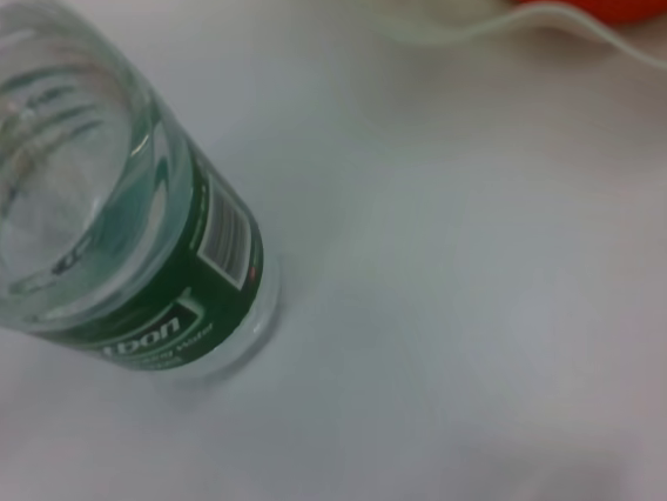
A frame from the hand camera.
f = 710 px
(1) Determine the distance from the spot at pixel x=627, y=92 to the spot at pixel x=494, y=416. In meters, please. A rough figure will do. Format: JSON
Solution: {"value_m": 0.11}
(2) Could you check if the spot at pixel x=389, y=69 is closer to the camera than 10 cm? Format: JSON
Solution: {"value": false}
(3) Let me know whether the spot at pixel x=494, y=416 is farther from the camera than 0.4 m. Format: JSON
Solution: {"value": false}
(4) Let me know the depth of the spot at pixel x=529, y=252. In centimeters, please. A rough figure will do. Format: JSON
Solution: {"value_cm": 21}
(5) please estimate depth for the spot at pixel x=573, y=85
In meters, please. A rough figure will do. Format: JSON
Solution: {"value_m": 0.22}
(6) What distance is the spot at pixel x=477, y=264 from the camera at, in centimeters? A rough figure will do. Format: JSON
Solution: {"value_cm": 21}
